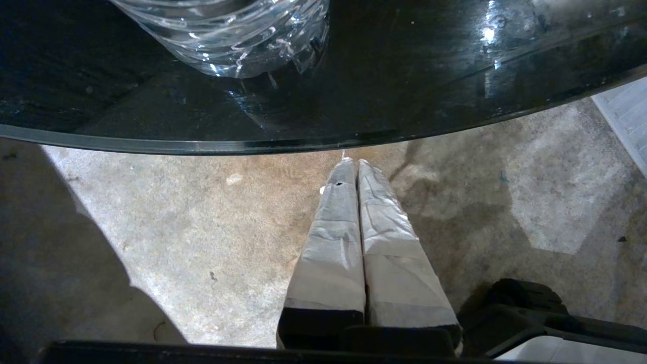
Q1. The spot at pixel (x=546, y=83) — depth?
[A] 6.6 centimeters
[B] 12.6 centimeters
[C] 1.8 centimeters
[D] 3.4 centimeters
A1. [B] 12.6 centimeters

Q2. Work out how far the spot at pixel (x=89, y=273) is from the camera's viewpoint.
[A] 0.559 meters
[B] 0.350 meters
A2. [A] 0.559 meters

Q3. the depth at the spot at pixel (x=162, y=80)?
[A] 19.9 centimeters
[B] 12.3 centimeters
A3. [B] 12.3 centimeters

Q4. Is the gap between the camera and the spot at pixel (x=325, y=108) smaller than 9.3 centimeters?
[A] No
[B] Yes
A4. [A] No

